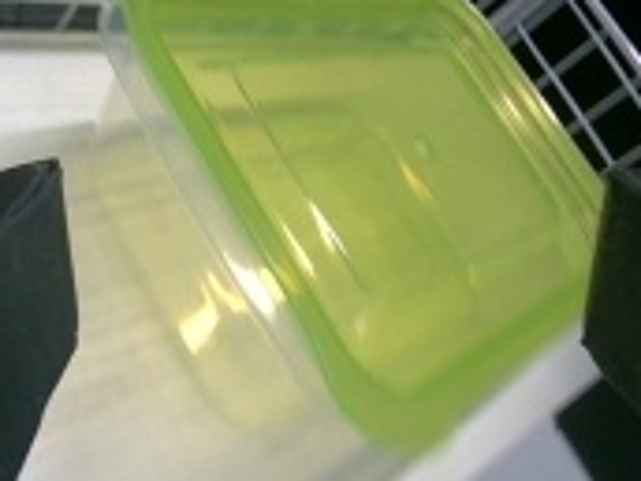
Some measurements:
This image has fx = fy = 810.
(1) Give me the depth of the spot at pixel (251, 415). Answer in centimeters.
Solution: About 19.2 cm from the camera.
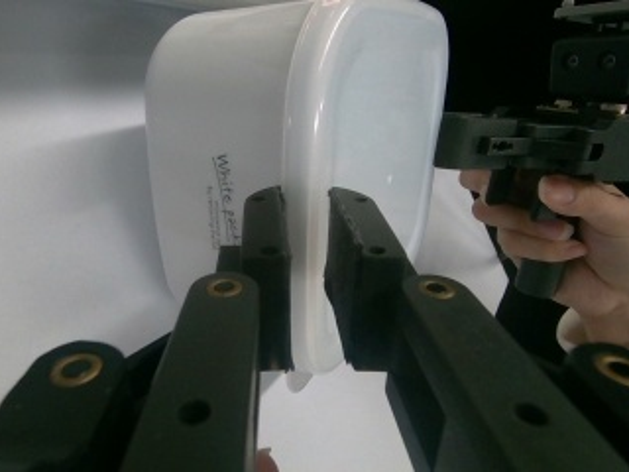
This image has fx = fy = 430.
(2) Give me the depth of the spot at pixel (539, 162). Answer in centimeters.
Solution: About 20.5 cm from the camera.
